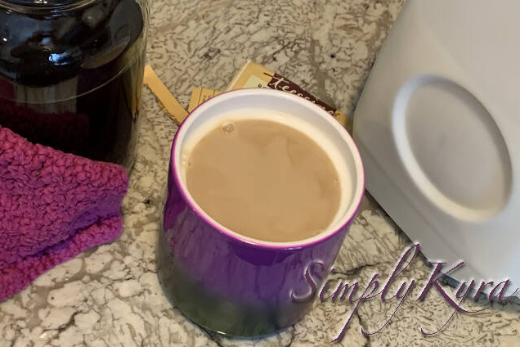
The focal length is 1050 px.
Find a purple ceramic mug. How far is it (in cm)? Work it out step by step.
Pixel: (235, 259)
Edge pixels: (213, 330), (299, 99)
Apparent size = √((299 - 213)² + (330 - 99)²) = 246 px
Real size ≈ 10.8 cm
Depth = focal length · real size / apparent size = 1050 · 10.8 / 246 = 46.1 cm
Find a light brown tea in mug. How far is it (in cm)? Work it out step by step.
Pixel: (263, 181)
Edge pixels: (188, 156), (338, 205)
Apparent size = √((338 - 188)² + (205 - 156)²) = 158 px
Real size ≈ 7.0 cm
Depth = focal length · real size / apparent size = 1050 · 7.0 / 158 = 46.5 cm
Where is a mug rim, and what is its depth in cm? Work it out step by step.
Pixel: (255, 241)
Edge pixels: (173, 139), (360, 203)
Apparent size = √((360 - 173)² + (203 - 139)²) = 198 px
Real size ≈ 8.3 cm
Depth = focal length · real size / apparent size = 1050 · 8.3 / 198 = 44.0 cm
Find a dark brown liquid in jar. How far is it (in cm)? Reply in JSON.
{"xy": [51, 69], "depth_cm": 45.1}
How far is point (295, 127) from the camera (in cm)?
48.0
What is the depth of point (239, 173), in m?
0.461
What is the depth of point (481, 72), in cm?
45.0
